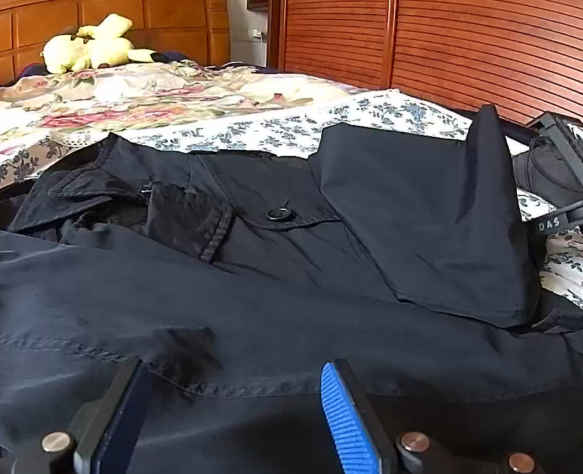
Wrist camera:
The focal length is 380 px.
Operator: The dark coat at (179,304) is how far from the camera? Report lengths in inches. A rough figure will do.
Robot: Looks like 9 in.
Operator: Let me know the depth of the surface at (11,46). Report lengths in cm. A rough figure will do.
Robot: 118 cm from the camera.
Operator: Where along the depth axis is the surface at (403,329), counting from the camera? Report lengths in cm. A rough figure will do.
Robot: I'd say 20 cm.
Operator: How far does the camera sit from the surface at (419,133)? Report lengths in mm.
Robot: I'd say 680 mm.
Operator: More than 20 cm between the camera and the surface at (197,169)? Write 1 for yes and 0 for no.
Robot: 1
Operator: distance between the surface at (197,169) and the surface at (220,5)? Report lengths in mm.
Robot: I get 1731 mm.
